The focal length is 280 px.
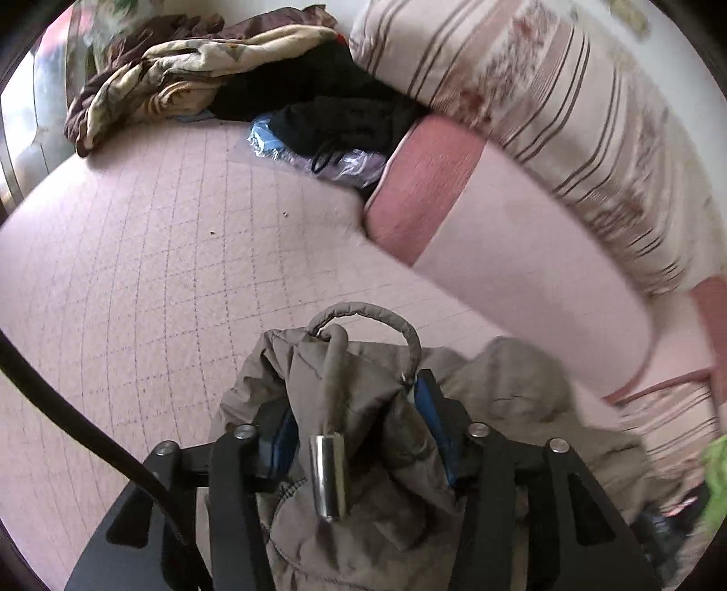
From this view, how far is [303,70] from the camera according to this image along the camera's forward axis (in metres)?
0.346

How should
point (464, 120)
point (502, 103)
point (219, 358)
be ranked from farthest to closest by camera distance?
point (464, 120) > point (502, 103) > point (219, 358)

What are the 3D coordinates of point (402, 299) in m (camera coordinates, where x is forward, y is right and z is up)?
(0.366, 0.053, 0.007)

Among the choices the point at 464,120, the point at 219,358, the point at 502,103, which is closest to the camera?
the point at 219,358

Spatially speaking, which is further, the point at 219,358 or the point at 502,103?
the point at 502,103

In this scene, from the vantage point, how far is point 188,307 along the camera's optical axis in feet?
0.769

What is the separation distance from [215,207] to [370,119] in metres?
0.281

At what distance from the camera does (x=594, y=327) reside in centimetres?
39.9

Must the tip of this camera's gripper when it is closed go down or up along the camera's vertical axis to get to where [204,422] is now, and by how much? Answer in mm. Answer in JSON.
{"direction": "down", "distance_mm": 64}

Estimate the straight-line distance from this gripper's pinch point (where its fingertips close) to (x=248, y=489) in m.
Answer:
0.082

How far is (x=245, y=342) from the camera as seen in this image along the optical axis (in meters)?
0.246

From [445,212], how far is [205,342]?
337 millimetres

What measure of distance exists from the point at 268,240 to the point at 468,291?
1.003 ft

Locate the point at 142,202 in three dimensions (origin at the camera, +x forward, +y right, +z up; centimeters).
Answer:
(25.4, -27.7, 12.9)

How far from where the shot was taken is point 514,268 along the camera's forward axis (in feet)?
1.249

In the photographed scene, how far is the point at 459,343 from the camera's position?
0.372 m

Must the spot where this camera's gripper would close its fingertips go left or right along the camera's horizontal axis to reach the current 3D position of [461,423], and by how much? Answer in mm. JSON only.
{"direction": "right", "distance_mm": 31}

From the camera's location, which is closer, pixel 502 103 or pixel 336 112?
pixel 502 103

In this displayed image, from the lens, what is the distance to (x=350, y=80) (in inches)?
14.18

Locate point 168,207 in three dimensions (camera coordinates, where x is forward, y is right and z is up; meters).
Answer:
(0.268, -0.238, 0.120)

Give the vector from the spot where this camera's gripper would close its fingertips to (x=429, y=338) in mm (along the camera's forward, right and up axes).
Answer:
(220, 86, -9)

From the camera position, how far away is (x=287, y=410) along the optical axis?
0.285ft

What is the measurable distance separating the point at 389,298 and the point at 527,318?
26.0 centimetres

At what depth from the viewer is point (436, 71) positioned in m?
0.276

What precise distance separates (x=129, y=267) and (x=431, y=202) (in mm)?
388

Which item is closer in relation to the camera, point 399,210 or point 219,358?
point 219,358

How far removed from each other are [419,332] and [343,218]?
7.53 inches
